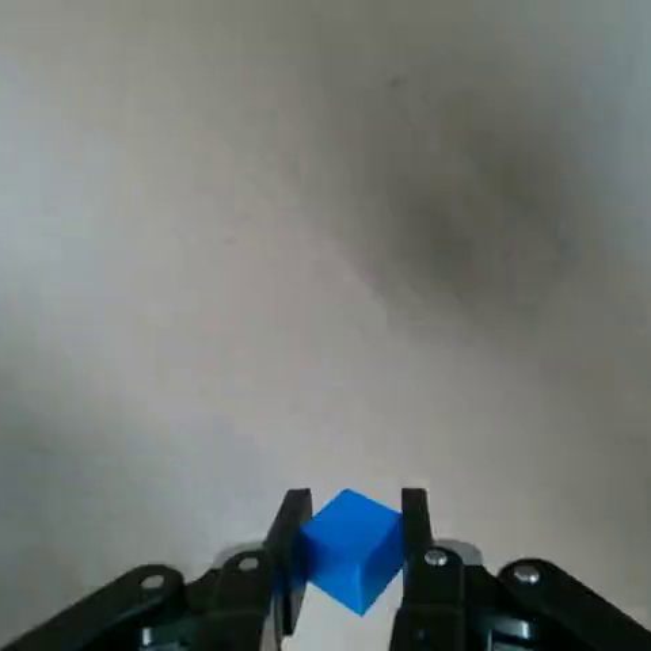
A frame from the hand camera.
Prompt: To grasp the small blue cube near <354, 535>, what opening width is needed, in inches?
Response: About 1.0 inches

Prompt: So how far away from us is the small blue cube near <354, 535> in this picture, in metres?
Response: About 0.132 metres

